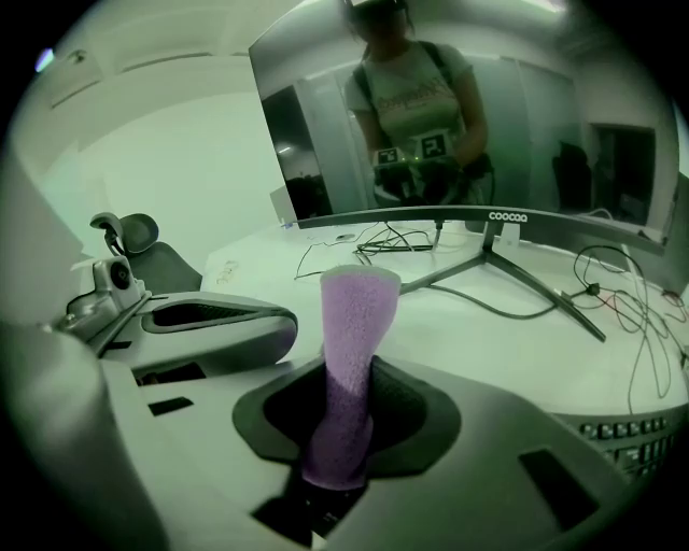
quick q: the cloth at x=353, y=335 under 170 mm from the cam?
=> Yes.
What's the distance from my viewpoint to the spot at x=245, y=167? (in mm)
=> 1445 mm.
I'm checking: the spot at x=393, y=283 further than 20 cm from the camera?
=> No.
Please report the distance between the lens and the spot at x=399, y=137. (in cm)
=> 13.9 cm.
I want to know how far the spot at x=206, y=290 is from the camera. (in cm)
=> 41.7 cm.
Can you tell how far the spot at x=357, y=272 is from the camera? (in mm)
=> 104 mm.
